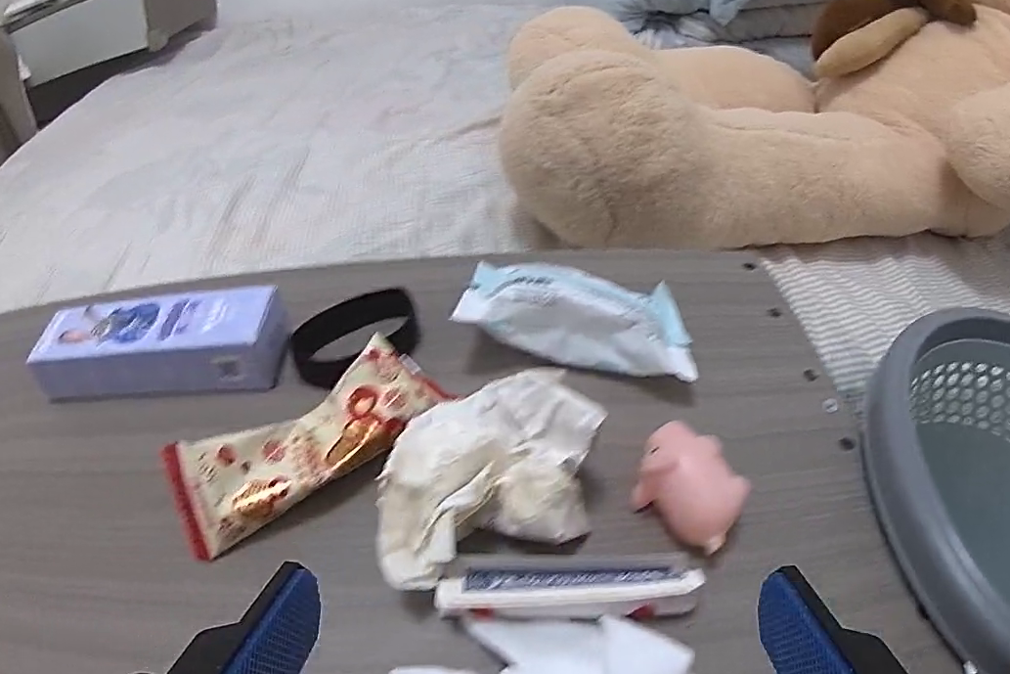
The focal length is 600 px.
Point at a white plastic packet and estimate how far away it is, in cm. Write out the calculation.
Location: (564, 315)
Opposite edges: (461, 297), (689, 336)
Size in the image = √((689 - 461)² + (336 - 297)²) = 231 px
Physical size ≈ 11.3 cm
Distance = focal length · physical size / size in the image = 600 · 11.3 / 231 = 29.4 cm
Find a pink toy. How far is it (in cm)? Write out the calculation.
Location: (688, 483)
Opposite edges: (642, 462), (740, 511)
Size in the image = √((740 - 642)² + (511 - 462)²) = 110 px
Physical size ≈ 4.1 cm
Distance = focal length · physical size / size in the image = 600 · 4.1 / 110 = 22.4 cm
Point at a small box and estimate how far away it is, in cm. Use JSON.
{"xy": [189, 341], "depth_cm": 24.6}
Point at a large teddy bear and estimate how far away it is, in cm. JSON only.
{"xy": [613, 112], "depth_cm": 39.2}
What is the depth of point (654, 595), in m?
0.193
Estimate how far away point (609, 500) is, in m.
0.238
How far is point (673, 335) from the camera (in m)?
0.288
